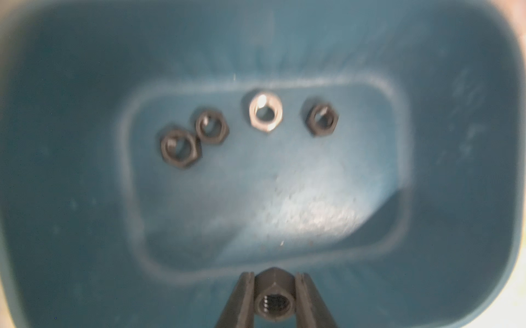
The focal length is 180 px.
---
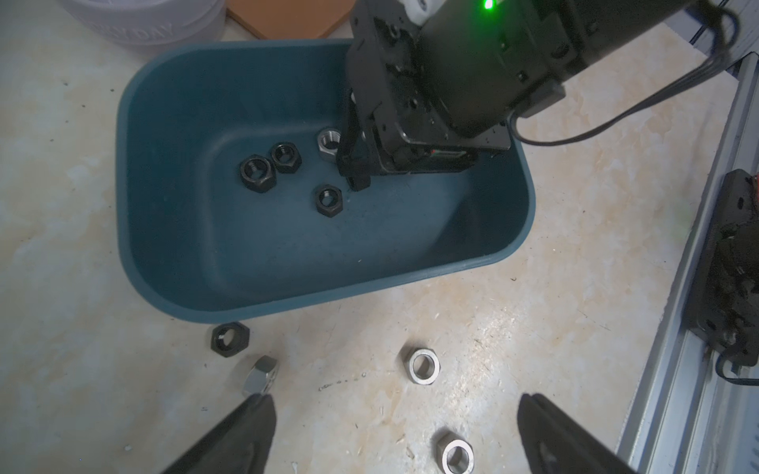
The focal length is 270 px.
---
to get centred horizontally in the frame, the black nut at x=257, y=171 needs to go right.
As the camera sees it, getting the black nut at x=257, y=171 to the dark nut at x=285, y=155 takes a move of 2.0 cm to the right, 1.5 cm up and 0.9 cm forward.
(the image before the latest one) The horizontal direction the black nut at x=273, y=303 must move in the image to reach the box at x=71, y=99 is left.
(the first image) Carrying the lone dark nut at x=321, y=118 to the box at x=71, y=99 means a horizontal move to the left in the frame.
